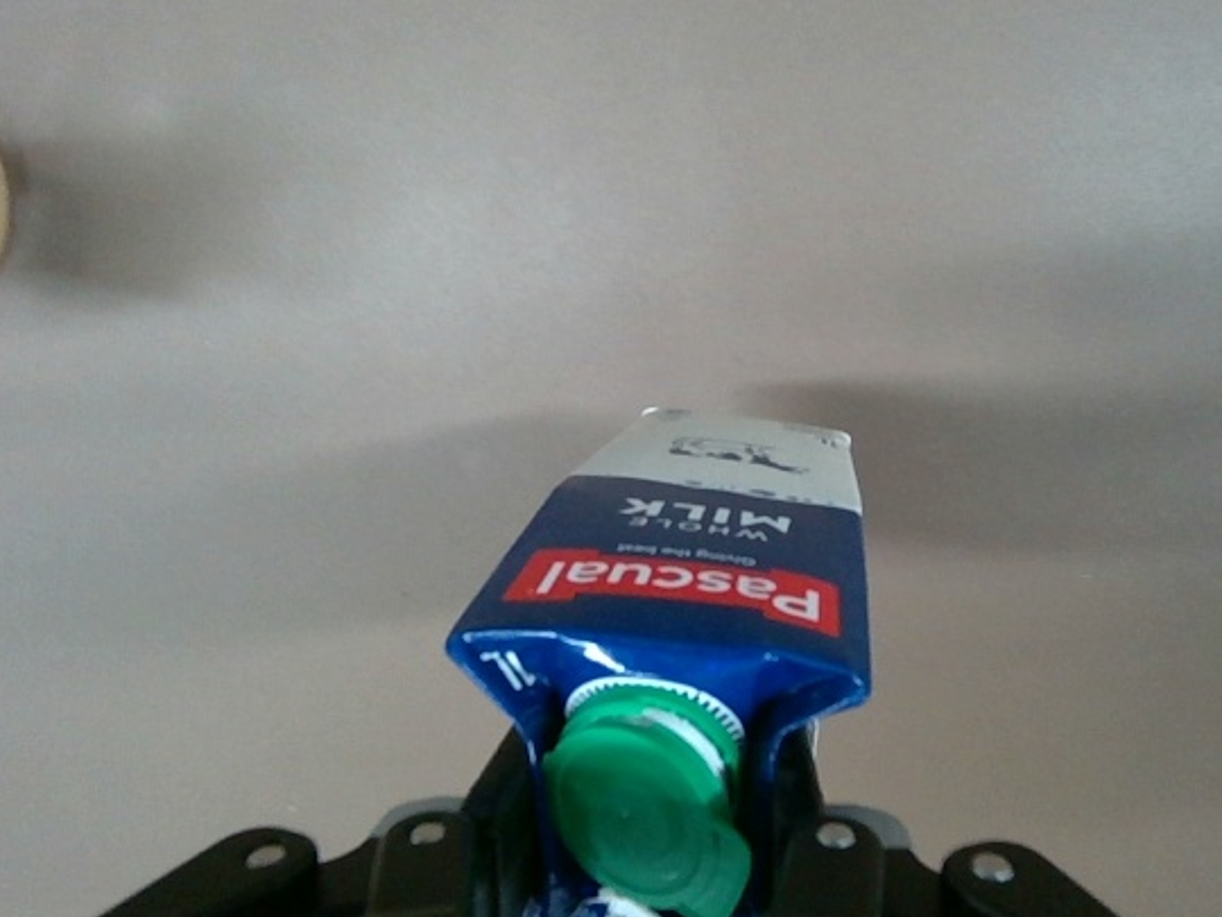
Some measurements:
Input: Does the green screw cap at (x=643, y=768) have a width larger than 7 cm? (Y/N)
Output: N
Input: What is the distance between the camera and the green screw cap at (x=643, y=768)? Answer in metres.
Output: 0.125 m
